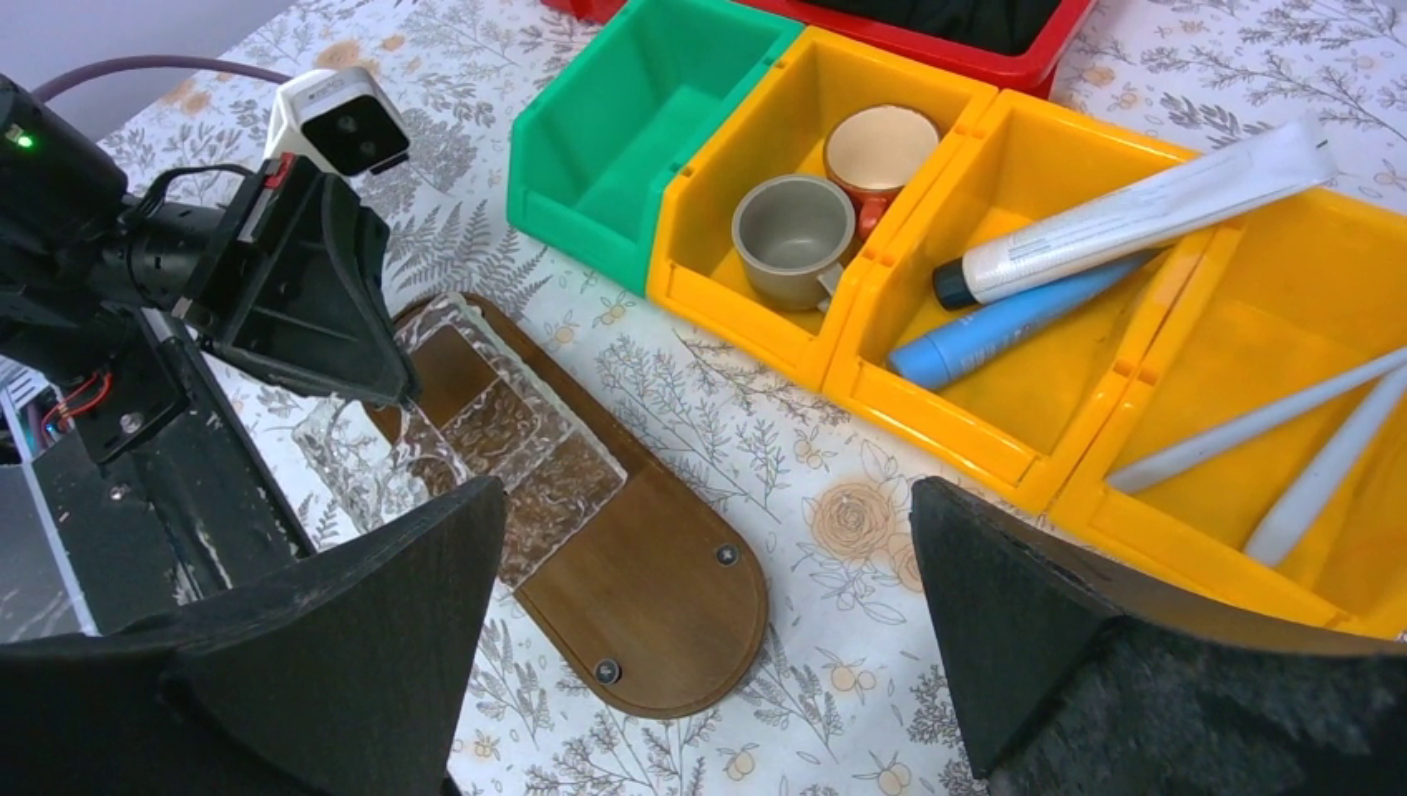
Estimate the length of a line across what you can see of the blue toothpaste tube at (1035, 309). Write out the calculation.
Real size ≈ 13.9 cm
Edge pixels: (902, 376), (1156, 249)
Size in the image = √((1156 - 902)² + (376 - 249)²) = 284 px
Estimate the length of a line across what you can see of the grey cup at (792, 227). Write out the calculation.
Real size ≈ 7.3 cm
Edge pixels: (769, 302), (808, 177)
Size in the image = √((808 - 769)² + (302 - 177)²) = 131 px
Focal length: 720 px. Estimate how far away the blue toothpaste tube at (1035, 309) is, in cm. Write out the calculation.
Depth = focal length · real size / size in the image = 720 · 13.9 / 284 = 35.2 cm
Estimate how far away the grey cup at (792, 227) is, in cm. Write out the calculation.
Depth = focal length · real size / size in the image = 720 · 7.3 / 131 = 40.1 cm
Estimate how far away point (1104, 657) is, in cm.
7.7
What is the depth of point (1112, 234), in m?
0.33
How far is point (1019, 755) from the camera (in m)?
0.10
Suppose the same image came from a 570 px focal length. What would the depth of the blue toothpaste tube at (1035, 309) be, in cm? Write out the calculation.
Depth = focal length · real size / size in the image = 570 · 13.9 / 284 = 27.9 cm
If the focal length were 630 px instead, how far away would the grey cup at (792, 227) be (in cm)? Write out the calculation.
Depth = focal length · real size / size in the image = 630 · 7.3 / 131 = 35.1 cm
